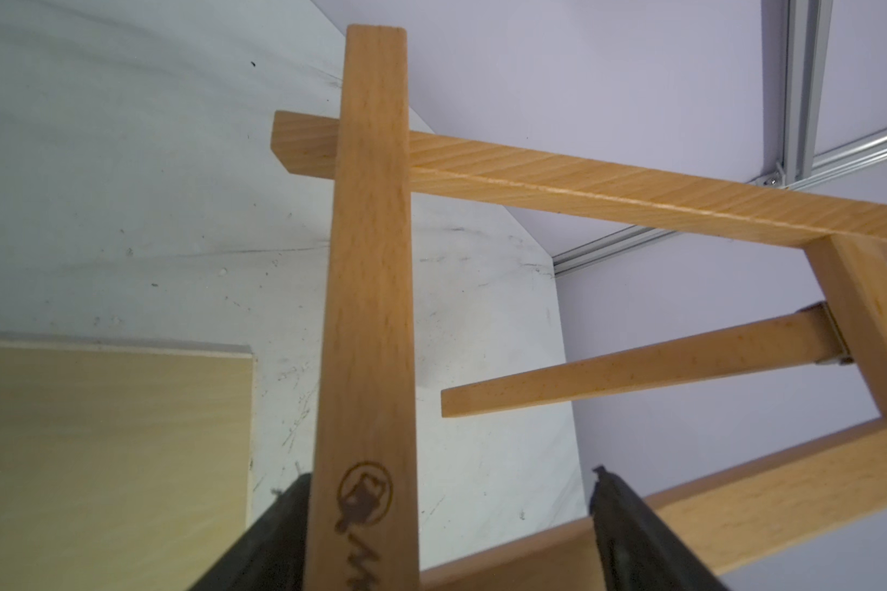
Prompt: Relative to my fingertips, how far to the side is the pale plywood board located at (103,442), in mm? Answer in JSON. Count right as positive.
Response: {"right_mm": -153}

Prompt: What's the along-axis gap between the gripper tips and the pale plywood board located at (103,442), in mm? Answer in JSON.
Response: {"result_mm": 47}

